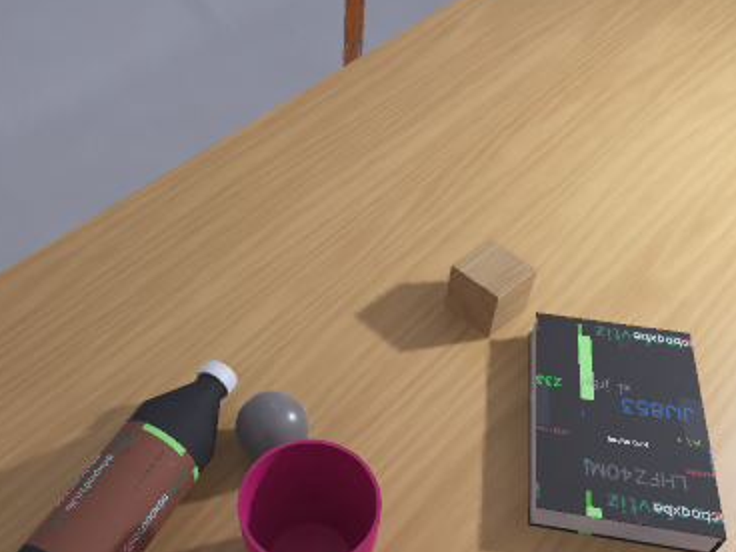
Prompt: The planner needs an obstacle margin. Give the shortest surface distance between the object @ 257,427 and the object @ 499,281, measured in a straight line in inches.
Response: approximately 7.3 inches

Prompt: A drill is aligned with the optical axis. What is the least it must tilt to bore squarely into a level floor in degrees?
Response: approximately 45 degrees

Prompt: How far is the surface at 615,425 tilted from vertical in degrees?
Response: approximately 90 degrees

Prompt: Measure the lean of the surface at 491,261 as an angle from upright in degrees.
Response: approximately 90 degrees

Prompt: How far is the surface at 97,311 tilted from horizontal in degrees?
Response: approximately 0 degrees

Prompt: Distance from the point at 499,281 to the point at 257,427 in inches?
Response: approximately 9.8 inches

